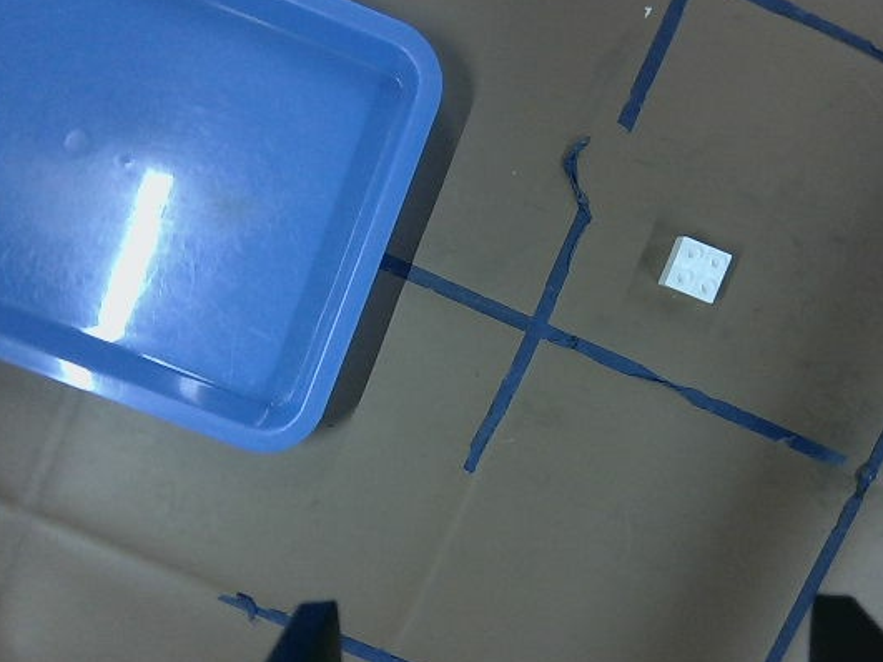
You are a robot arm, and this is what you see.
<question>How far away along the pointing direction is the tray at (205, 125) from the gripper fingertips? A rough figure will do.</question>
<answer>approx. 0.32 m</answer>
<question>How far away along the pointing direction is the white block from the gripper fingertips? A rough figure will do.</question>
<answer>approx. 0.31 m</answer>
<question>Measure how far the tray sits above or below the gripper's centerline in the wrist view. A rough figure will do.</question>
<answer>up 0.16 m</answer>
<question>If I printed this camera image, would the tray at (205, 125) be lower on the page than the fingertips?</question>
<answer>no</answer>
